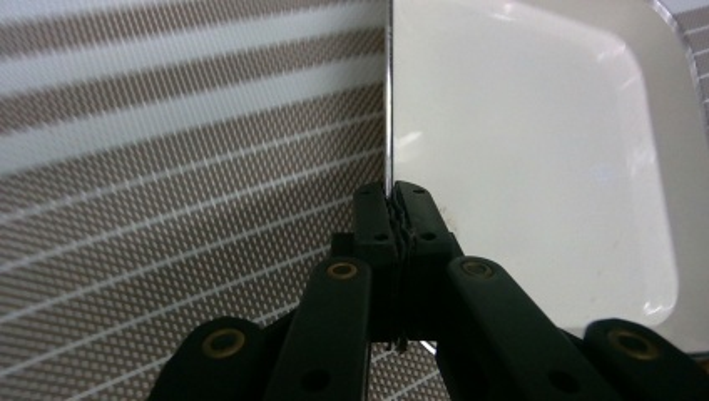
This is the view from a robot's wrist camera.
Pixel (189, 338) lies at roughly 5.8 cm from the camera.
Of pixel (572, 286) and pixel (151, 358), the more remote from the camera is pixel (572, 286).
Comparing pixel (474, 67) with pixel (450, 324), the nearer to the camera is pixel (450, 324).
Pixel (390, 30) is at a depth of 13.0 cm.
